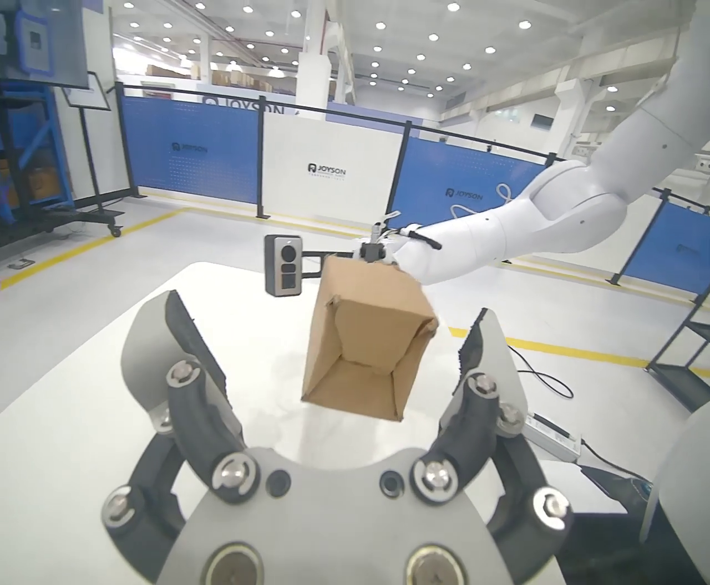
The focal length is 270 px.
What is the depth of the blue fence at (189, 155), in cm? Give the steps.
Actual size ≈ 90.2 cm
Edge pixels: (185, 191), (196, 103)
Size in the image = √((196 - 185)² + (191 - 103)²) = 89 px
Depth = focal length × actual size / size in the image = 270 × 90.2 / 89 = 273.6 cm
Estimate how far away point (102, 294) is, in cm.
138.9
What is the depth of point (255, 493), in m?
0.058
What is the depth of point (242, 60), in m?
4.274
